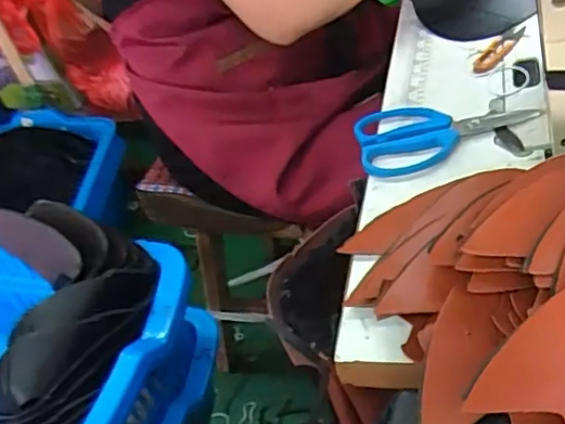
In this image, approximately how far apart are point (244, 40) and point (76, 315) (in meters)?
0.381

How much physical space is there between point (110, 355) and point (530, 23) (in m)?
0.601

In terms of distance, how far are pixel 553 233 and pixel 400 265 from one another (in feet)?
0.386

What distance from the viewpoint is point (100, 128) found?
5.668 ft

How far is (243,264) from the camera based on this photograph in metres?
1.286

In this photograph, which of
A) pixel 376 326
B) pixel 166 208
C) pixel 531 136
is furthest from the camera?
pixel 166 208

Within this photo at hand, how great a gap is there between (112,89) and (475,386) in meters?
1.737

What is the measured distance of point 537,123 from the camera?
0.583 m

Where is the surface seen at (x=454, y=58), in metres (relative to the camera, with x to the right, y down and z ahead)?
(0.195, -0.174, 0.697)

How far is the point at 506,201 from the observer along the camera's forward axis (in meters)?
0.408

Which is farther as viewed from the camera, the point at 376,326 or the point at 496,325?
the point at 376,326

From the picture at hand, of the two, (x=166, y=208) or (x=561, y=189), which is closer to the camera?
(x=561, y=189)

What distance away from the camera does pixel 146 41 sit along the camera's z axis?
2.815ft

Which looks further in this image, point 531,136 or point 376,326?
point 531,136

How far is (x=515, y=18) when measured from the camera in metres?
0.721

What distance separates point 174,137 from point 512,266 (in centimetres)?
59.8

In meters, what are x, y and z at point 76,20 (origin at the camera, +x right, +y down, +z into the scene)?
(-0.489, -0.473, 1.791)

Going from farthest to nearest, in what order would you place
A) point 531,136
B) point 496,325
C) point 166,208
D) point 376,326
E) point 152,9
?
point 166,208 → point 152,9 → point 531,136 → point 376,326 → point 496,325

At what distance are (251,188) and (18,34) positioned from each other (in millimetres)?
1313

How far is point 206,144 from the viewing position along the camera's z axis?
2.882ft

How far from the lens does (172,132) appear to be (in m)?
0.897

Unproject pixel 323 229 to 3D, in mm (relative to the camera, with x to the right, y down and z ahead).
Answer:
(43, 18, 627)

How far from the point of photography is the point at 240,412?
1.293 meters
